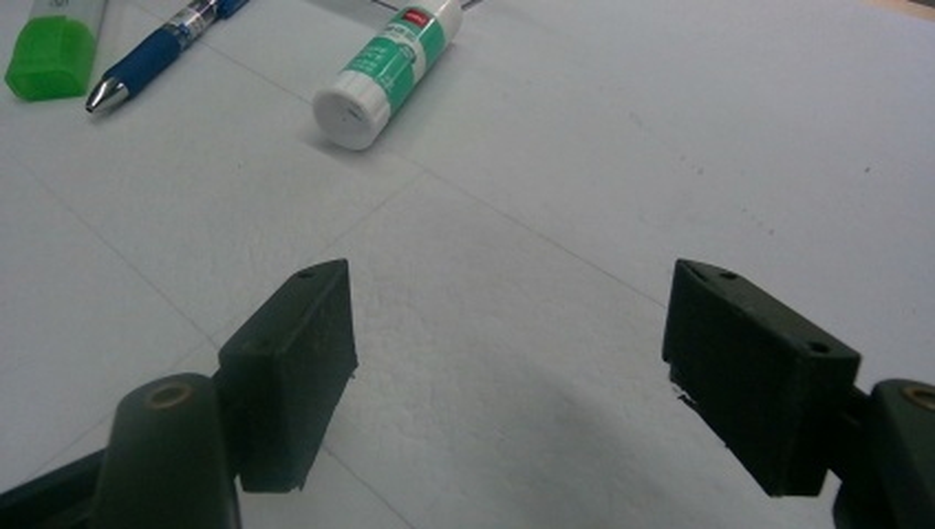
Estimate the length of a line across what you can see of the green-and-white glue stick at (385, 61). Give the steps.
Physical span ~ 2.2 cm
Endpoints: (368, 44), (410, 86)
Span in the image = sqrt((410 - 368)**2 + (86 - 44)**2) = 59 px
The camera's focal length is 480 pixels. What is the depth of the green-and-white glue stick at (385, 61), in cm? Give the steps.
Distance = focal length * physical span / span in the image = 480 * 2.2 / 59 = 17.9 cm
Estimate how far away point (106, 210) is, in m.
0.16
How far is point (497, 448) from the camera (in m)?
0.12
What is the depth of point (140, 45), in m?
0.20
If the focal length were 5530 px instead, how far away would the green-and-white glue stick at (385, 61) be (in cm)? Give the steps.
Distance = focal length * physical span / span in the image = 5530 * 2.2 / 59 = 206.2 cm
